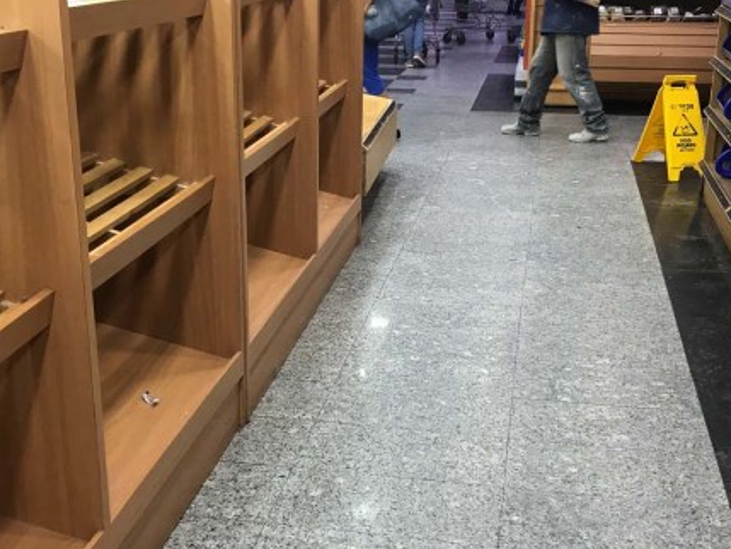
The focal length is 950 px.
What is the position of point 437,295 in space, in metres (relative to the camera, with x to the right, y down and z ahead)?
(0.29, 0.09, 3.87)

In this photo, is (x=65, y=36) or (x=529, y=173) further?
(x=529, y=173)

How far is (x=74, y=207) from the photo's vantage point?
5.47 ft

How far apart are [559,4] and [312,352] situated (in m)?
3.82

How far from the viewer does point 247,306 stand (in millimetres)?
2814

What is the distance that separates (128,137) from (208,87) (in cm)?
27

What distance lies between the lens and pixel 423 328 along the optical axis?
140 inches

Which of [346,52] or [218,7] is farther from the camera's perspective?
[346,52]

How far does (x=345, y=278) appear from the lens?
405 centimetres

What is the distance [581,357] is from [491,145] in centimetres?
335

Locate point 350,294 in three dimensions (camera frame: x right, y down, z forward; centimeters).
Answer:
(-6, 8, 389)

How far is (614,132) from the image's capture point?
6987 millimetres

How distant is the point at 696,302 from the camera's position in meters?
3.84

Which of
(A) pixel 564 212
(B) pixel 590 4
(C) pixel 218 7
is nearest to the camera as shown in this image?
(C) pixel 218 7

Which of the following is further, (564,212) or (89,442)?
(564,212)

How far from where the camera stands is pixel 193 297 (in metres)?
2.67

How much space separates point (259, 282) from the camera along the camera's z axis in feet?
10.7

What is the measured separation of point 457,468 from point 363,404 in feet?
1.46

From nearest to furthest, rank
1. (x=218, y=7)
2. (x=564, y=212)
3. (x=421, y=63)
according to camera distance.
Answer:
(x=218, y=7) → (x=564, y=212) → (x=421, y=63)

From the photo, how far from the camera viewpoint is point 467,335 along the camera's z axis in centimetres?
351

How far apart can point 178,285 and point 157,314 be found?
5.0 inches

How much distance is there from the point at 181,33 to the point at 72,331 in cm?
96

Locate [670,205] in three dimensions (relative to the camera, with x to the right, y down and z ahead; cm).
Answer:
(168, -38, 520)
